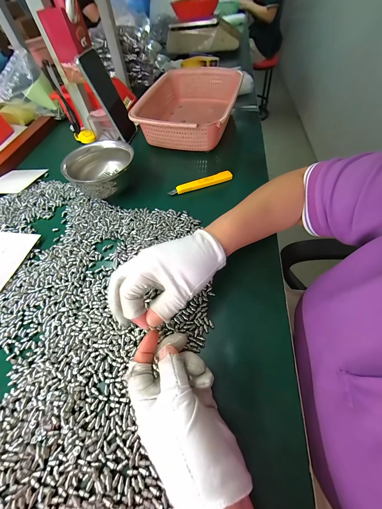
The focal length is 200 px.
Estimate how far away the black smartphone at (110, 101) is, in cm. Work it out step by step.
Edge pixels: (83, 52), (131, 141)
True span across the line of sight ≈ 23.1 cm
Span in pixels = √((131 - 83)² + (141 - 52)²) = 101 px
Distance = focal length × true span / span in pixels = 200 × 23.1 / 101 = 45.7 cm
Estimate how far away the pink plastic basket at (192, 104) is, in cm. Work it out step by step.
Edge pixels: (131, 108), (232, 108)
True span across the line of sight ≈ 25.8 cm
Span in pixels = 232 - 131 = 101 px
Distance = focal length × true span / span in pixels = 200 × 25.8 / 101 = 51.1 cm
